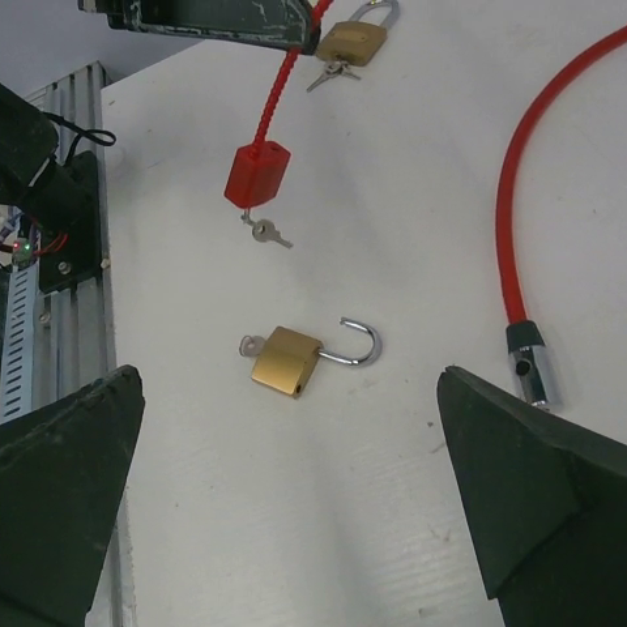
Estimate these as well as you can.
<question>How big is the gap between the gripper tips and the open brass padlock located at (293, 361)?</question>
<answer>9.1 in</answer>
